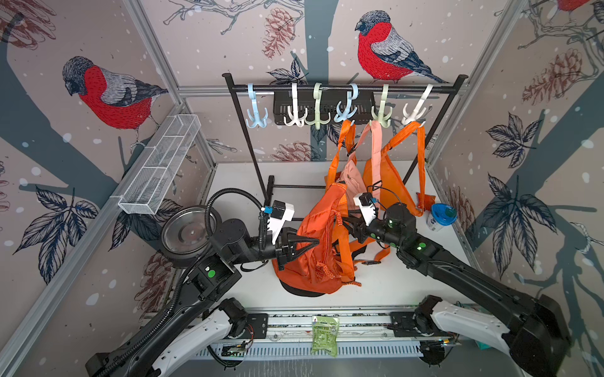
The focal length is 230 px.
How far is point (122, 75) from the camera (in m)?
0.706
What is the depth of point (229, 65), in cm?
90.1
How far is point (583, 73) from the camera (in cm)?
52.7
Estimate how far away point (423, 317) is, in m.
0.656
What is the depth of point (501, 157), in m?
0.769
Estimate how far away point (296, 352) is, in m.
0.706
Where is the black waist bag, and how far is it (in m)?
(300, 292), 0.799 m
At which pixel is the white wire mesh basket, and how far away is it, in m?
(158, 161), 0.798 m
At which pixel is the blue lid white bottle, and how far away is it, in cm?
(442, 214), 91.2 cm
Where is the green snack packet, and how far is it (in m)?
(325, 330), 0.726 m
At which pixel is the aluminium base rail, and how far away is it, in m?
(354, 335), 0.732 m
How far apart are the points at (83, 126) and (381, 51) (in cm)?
96.8
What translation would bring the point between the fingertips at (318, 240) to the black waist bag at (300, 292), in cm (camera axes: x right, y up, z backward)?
-5.3, -24.3, -24.8
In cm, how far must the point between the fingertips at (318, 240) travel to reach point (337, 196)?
11.7
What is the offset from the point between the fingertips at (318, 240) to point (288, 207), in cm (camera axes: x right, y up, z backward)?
-6.8, 8.7, 5.0
